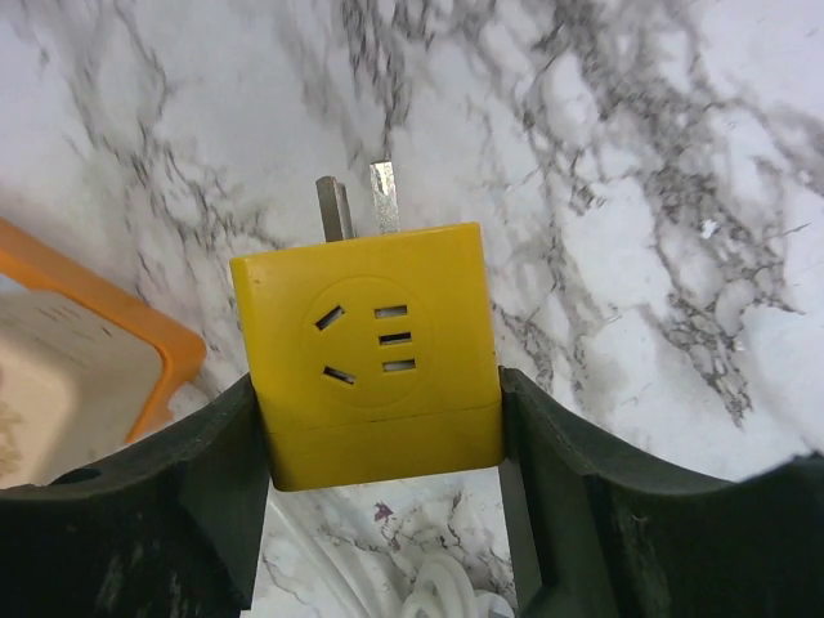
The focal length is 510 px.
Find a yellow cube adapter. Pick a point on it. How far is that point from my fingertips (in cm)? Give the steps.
Where the fingertips would meet: at (396, 378), depth ≈ 14.9 cm
Yellow cube adapter: at (367, 331), depth ≈ 11.6 cm
Ahead = object depth − fingertip depth = 11.6 − 14.9 = -3.3 cm
Right of the fingertips ≈ -0.5 cm
Down from the fingertips ≈ -1.5 cm
Total distance = √(ahead² + right² + down²) = √((-3.3)² + (-0.5)² + (-1.5)²) = 3.7 cm
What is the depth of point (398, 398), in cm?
11.8
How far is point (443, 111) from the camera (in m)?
0.22
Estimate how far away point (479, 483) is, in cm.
23.5
